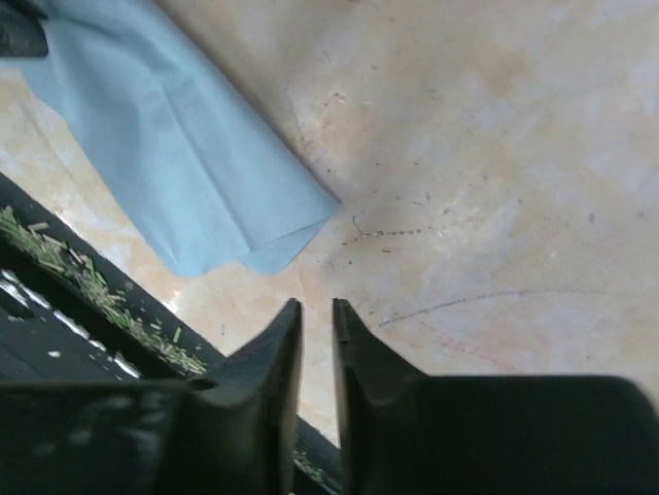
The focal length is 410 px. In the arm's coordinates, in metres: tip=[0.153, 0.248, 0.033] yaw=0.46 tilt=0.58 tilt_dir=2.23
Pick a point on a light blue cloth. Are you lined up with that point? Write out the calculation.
Light blue cloth: at (207, 183)
Spot straight below the gripper: (327, 279)
Error right in the image: about -0.051 m
Error up in the image: about 0.040 m
Image right, in the arm's axes = (cos(yaw), sin(yaw)) = (cos(0.46), sin(0.46)) = (0.896, 0.444)
Image up, in the arm's axes = (-sin(yaw), cos(yaw)) = (-0.444, 0.896)
Move = error right * image right + error up * image up = -0.051 * (0.896, 0.444) + 0.040 * (-0.444, 0.896) = (-0.063, 0.013) m
Target = tip + move = (0.153, 0.248) + (-0.063, 0.013) = (0.090, 0.261) m
Length of the move = sqrt((-0.063)^2 + 0.013^2) = 0.064 m
Lined up (within 0.02 m)? 0.064 >= 0.02, so no
